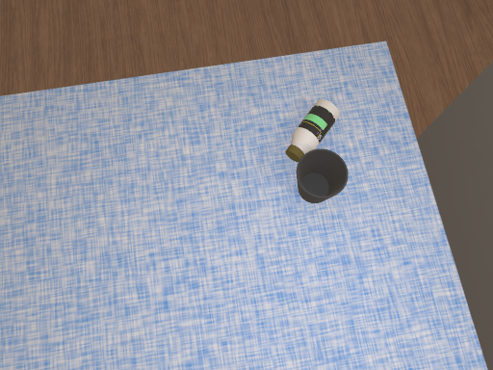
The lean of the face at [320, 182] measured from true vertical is 89°.
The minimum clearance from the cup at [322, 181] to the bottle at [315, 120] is 0.6 inches.
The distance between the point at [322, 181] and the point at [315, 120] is 4.0 inches.
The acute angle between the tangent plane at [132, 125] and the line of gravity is 90°.
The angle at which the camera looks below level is 73°.
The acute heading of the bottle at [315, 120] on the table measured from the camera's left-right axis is 54°.
